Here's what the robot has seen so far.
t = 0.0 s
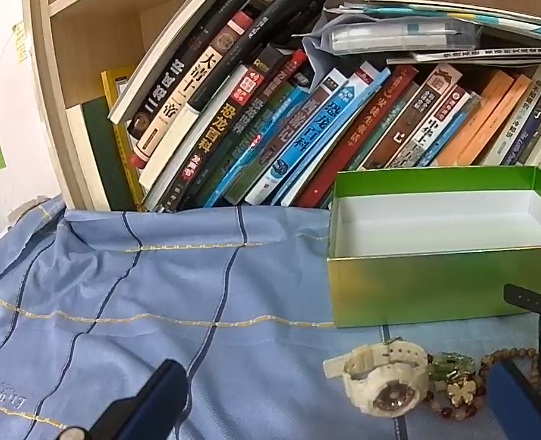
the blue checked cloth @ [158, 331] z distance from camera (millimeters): 348
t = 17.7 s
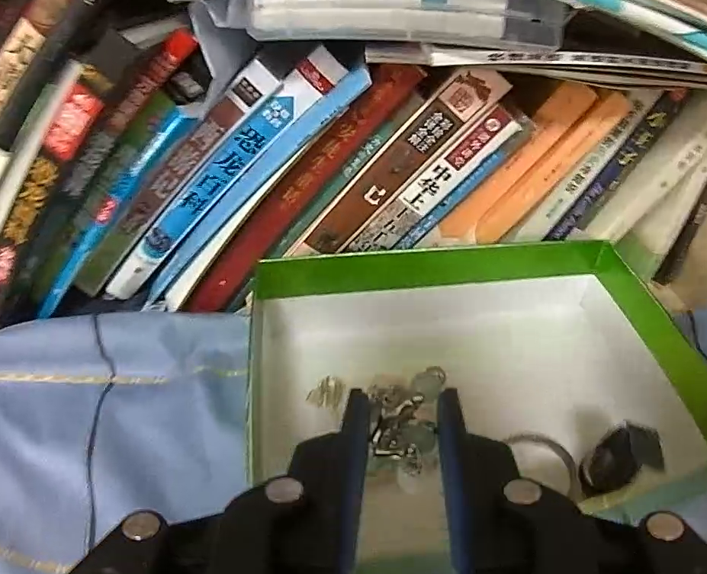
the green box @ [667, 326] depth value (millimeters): 273
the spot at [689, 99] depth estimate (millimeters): 264
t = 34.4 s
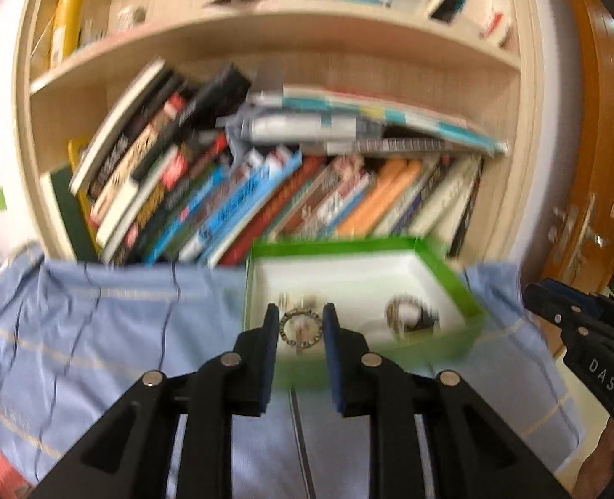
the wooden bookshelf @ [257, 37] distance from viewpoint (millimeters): 283
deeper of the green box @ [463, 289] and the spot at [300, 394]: green box @ [463, 289]
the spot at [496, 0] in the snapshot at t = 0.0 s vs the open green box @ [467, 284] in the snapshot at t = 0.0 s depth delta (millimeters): 184
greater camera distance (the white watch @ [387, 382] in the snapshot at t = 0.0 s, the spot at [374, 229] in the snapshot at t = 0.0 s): spot at [374, 229] in the snapshot at t = 0.0 s
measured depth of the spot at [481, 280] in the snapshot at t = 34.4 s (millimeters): 390
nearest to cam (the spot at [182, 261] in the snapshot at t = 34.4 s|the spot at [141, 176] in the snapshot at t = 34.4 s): spot at [141, 176] in the snapshot at t = 34.4 s
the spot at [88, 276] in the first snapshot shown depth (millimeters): 469
